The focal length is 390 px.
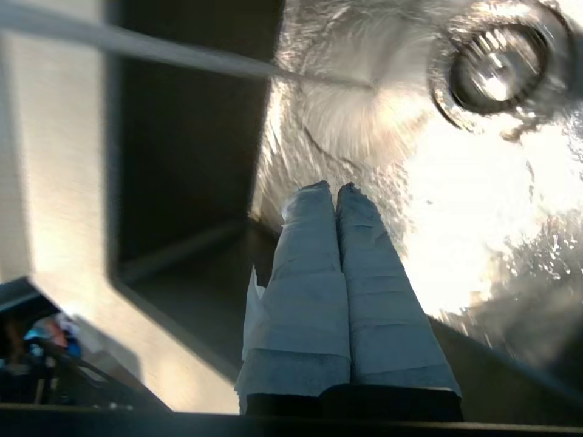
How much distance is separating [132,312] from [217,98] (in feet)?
0.803

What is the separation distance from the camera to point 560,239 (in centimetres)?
36.3

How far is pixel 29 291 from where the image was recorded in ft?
1.794

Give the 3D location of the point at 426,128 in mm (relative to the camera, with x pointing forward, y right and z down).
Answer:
(414, 143, -96)

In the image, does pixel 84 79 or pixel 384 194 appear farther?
pixel 384 194

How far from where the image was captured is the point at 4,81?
0.399 m

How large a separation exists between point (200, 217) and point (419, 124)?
0.279 meters

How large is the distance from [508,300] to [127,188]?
0.400 m

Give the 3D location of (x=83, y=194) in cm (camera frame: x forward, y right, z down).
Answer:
(38.8, -20.5, -2.4)

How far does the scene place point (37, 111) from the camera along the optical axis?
392mm

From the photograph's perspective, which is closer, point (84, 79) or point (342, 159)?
point (84, 79)

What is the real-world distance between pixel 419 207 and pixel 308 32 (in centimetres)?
23.8

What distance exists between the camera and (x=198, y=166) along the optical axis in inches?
17.90

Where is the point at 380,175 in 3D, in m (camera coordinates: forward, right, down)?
(0.454, 0.103, -0.050)

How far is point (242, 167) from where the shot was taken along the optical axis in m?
0.518

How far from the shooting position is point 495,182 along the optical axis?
15.31 inches

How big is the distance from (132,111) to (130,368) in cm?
27.6

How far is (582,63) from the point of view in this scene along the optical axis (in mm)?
328

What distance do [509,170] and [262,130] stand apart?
297 millimetres

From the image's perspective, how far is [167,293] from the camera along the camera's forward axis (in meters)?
0.422
